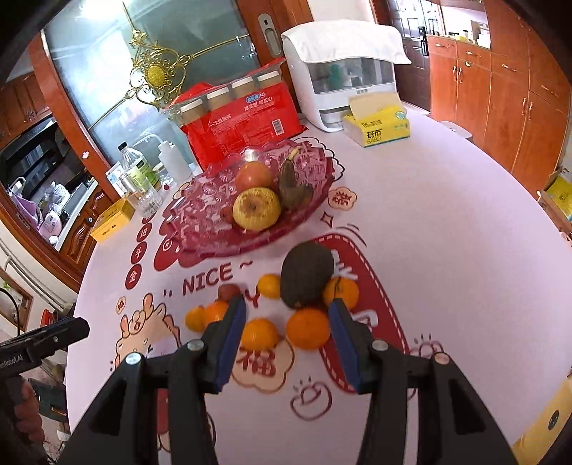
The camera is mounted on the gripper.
Operator: From where this photo was taken, how far away is the point at (257,281)? (in millimetres) Roughly is fine.
Robot: The point at (257,281) has a depth from the camera of 295 mm.
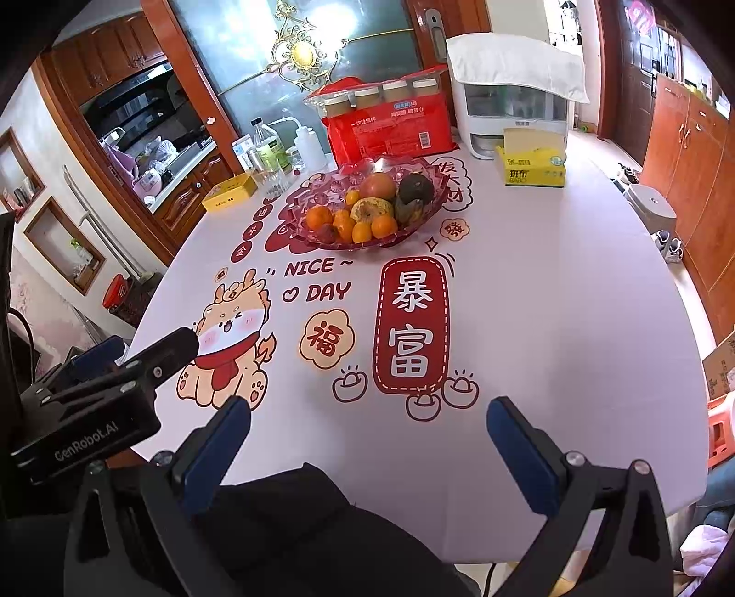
Operator: From where this photo was taken, how far away is the point at (432,119)? (in millimetres) Roughly is fine.
Robot: The point at (432,119) has a depth from the camera of 507 mm.
